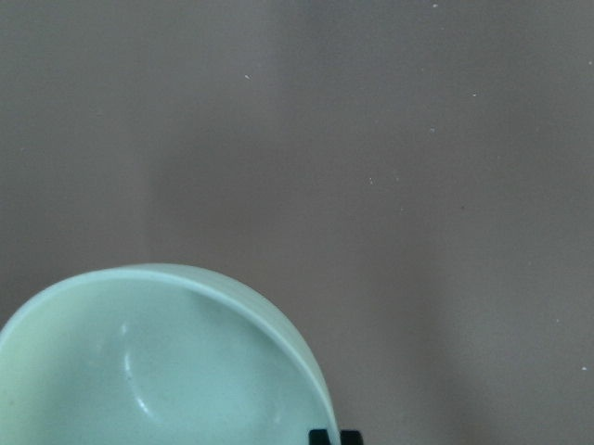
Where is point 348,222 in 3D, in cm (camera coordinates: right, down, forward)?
(3.5, 0.1, 30.3)

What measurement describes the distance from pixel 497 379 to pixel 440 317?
56mm

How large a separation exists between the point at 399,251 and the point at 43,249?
0.945 ft

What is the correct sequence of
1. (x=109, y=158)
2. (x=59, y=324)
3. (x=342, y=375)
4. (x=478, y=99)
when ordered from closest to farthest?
(x=59, y=324)
(x=478, y=99)
(x=342, y=375)
(x=109, y=158)

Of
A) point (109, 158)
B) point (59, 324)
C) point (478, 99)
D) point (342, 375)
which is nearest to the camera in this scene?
point (59, 324)

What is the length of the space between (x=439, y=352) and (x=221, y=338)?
0.17 metres

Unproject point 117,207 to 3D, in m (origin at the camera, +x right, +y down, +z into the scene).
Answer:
(-0.143, -0.011, 0.339)

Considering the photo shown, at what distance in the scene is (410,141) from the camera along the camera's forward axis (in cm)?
29.0

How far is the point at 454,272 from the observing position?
291 mm

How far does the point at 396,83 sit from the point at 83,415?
262 millimetres

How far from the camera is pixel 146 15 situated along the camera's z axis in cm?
32.3

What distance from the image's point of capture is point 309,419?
0.642 ft

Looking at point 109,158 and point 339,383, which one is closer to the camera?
point 339,383

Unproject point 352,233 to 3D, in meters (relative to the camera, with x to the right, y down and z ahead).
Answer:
(0.038, 0.009, 0.303)

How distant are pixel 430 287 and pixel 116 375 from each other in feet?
0.66

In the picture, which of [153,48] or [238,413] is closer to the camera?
[238,413]

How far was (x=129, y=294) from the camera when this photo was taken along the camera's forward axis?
0.20 metres

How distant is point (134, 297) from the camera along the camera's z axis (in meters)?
0.20

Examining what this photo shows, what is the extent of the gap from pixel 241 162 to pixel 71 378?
0.586 feet

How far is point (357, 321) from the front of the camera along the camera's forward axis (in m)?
0.31

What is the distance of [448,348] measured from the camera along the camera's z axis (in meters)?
0.29

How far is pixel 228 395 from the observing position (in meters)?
0.20

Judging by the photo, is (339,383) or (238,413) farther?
(339,383)
